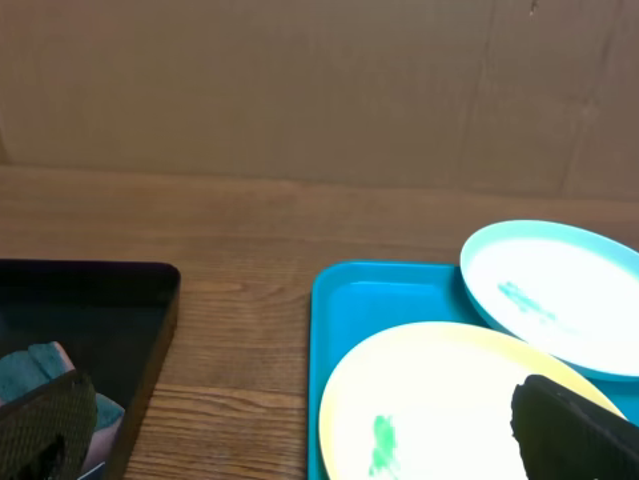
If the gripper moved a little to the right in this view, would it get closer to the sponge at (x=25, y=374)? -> No
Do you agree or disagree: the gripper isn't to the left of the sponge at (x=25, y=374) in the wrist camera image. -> Agree
